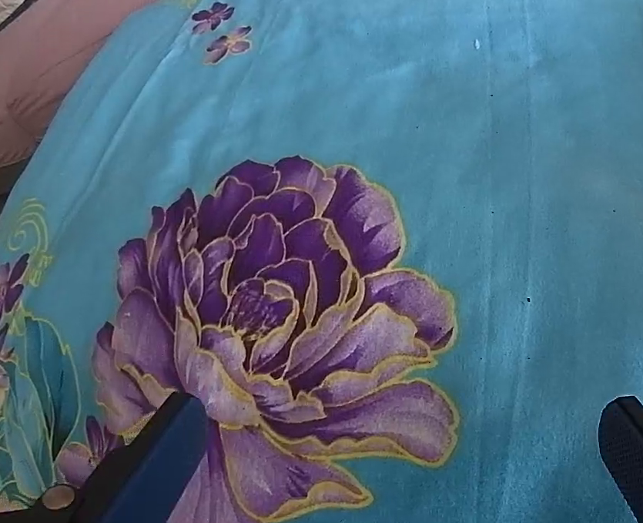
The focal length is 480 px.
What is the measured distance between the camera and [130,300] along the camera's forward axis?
0.747ft

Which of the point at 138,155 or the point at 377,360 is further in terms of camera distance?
the point at 138,155

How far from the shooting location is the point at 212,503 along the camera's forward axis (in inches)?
6.41

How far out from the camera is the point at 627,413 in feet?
0.28

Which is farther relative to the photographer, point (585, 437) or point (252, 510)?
point (252, 510)

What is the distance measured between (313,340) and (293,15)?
24.6cm

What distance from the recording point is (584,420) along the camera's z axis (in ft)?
0.42

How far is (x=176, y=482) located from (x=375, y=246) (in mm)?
123

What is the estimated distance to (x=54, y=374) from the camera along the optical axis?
0.747ft

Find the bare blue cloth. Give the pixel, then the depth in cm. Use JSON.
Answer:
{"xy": [546, 179], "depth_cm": 17.6}

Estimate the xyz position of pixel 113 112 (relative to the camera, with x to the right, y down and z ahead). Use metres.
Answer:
(-0.167, -0.115, 0.335)

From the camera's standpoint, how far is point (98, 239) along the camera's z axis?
26.2 centimetres

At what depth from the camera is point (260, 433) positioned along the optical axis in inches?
6.71

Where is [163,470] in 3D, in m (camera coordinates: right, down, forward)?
(-0.035, 0.043, 0.089)

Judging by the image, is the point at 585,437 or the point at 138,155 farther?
the point at 138,155

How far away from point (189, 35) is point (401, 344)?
321 mm

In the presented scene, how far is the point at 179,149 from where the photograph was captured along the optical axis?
0.905ft
